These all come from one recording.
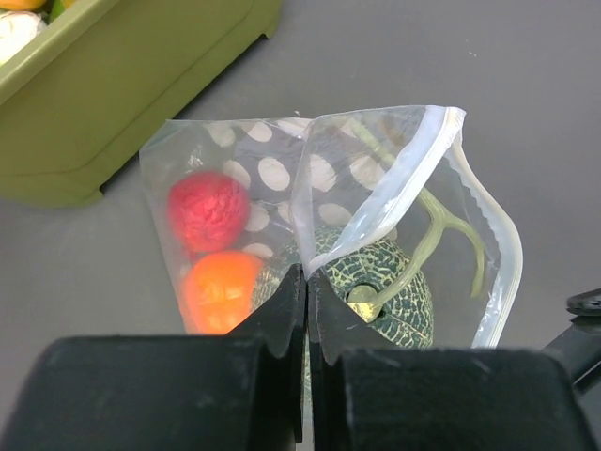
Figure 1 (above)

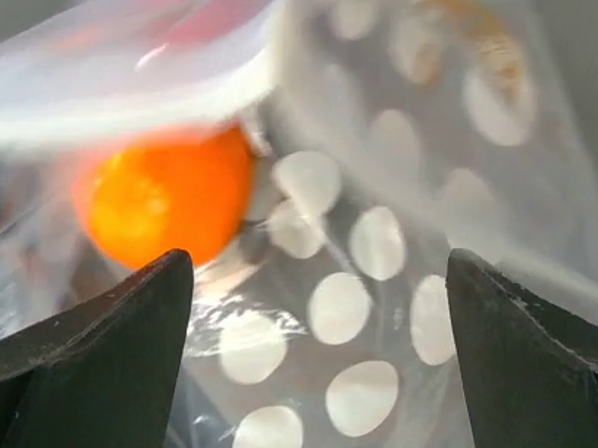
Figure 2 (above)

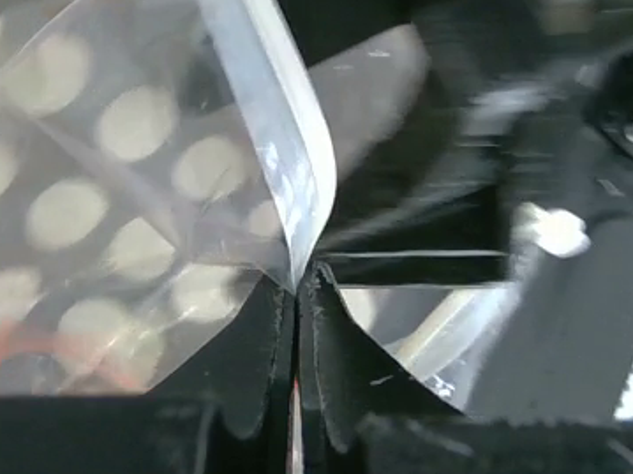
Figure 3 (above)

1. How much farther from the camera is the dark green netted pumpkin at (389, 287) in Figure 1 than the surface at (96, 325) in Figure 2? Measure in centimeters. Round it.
11
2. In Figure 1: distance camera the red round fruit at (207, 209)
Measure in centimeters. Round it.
29
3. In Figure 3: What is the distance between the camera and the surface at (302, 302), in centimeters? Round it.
12
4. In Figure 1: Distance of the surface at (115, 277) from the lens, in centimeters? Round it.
35
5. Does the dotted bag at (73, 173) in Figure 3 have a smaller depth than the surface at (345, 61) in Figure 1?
yes
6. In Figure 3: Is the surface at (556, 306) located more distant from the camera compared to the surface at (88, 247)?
yes
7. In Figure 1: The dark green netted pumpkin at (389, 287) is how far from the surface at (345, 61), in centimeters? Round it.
26
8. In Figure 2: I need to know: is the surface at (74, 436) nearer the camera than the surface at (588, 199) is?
yes
